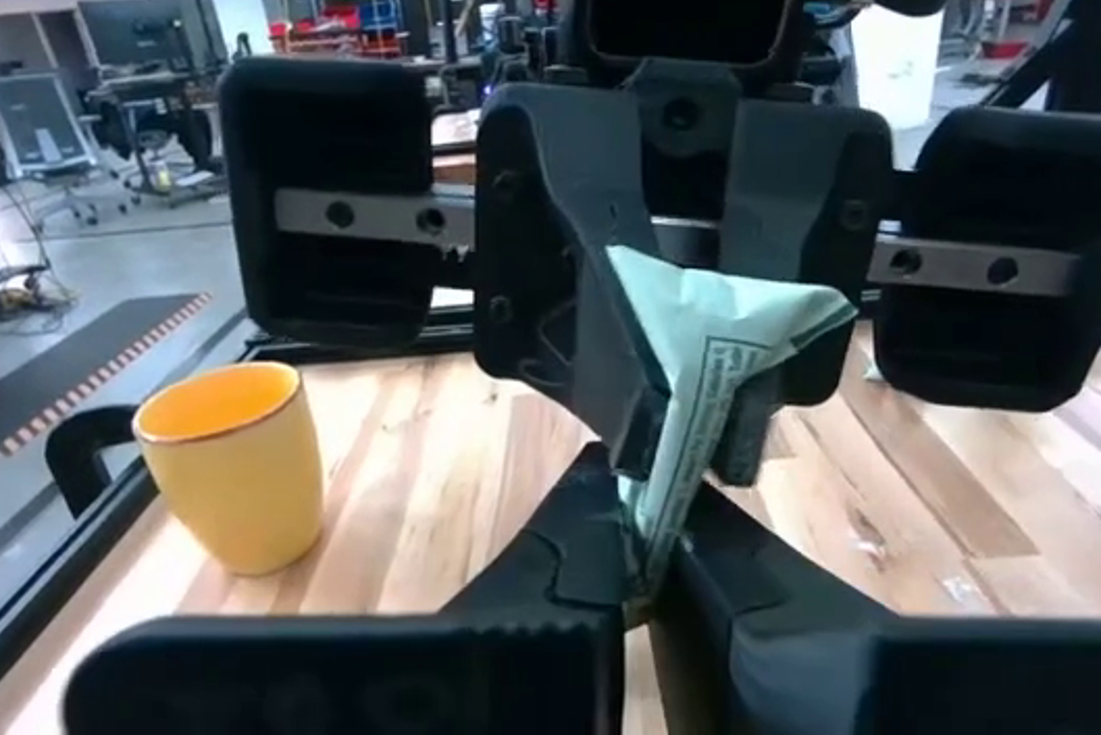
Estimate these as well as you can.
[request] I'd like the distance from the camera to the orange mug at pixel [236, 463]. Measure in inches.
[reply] Somewhere near 13.6 inches.
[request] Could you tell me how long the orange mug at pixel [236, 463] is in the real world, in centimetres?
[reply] It measures roughly 12.3 centimetres.
